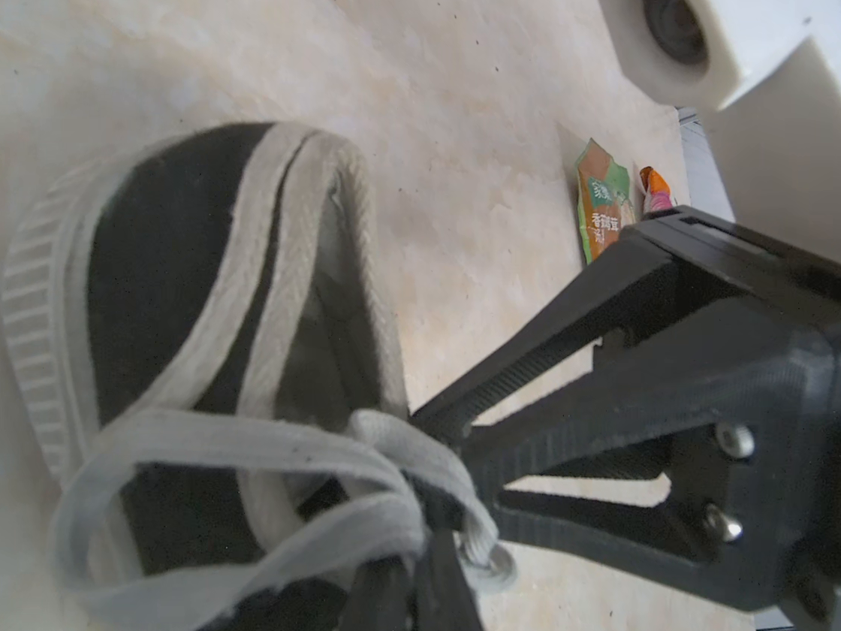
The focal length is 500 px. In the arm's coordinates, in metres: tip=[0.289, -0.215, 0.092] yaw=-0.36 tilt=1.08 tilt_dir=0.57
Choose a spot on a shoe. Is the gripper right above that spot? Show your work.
Shoe: pixel (203, 347)
Going straight down, the gripper lands at: (195, 510)
Error right in the picture ≈ -0.042 m
Error up in the picture ≈ 0.030 m
Picture right, in the arm's axes = (cos(yaw), sin(yaw)) = (cos(-0.36), sin(-0.36)) = (0.936, -0.352)
Picture up, in the arm's axes = (-sin(yaw), cos(yaw)) = (0.352, 0.936)
Move = error right × picture right + error up × picture up = -0.042 × (0.936, -0.352) + 0.030 × (0.352, 0.936) = (-0.029, 0.043) m
Target = tip + move = (0.289, -0.215) + (-0.029, 0.043) = (0.260, -0.172) m
Length of the move = √((-0.029)² + 0.043²) = 0.052 m
Lined up (within 0.02 m)? 0.052 ≥ 0.02, so no
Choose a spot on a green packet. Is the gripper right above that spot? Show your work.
Green packet: pixel (604, 181)
Going straight down, the gripper lands at: (195, 510)
Error right in the picture ≈ 0.306 m
Error up in the picture ≈ 0.200 m
Picture right, in the arm's axes = (cos(yaw), sin(yaw)) = (cos(-0.36), sin(-0.36)) = (0.936, -0.352)
Picture up, in the arm's axes = (-sin(yaw), cos(yaw)) = (0.352, 0.936)
Move = error right × picture right + error up × picture up = 0.306 × (0.936, -0.352) + 0.200 × (0.352, 0.936) = (0.357, 0.079) m
Target = tip + move = (0.289, -0.215) + (0.357, 0.079) = (0.646, -0.136) m
Length of the move = √(0.357² + 0.079²) = 0.366 m
Lined up (within 0.02 m)? 0.366 ≥ 0.02, so no
